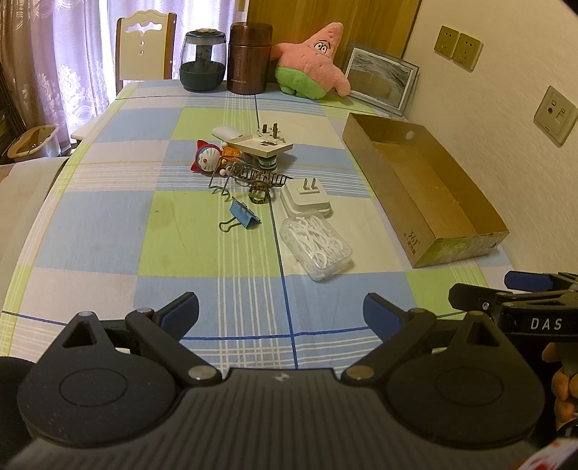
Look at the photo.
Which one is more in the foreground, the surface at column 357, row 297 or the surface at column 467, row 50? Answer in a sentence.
Between the surface at column 357, row 297 and the surface at column 467, row 50, the lens is nearest to the surface at column 357, row 297.
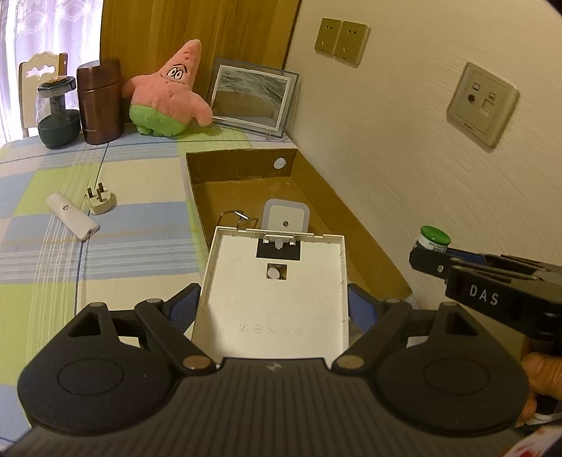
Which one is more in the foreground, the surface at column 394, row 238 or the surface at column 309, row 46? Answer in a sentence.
Between the surface at column 394, row 238 and the surface at column 309, row 46, the lens is nearest to the surface at column 394, row 238.
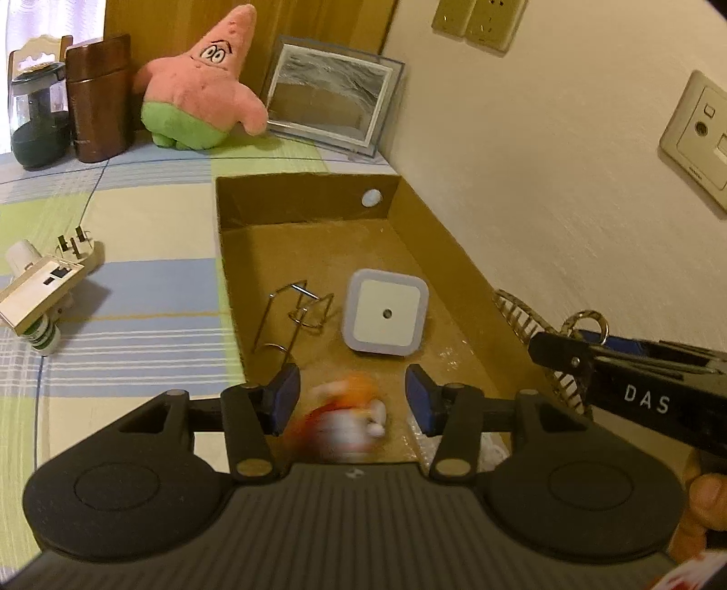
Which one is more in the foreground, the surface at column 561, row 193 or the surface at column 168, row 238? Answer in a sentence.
Between the surface at column 561, row 193 and the surface at column 168, row 238, the lens is nearest to the surface at column 561, row 193.
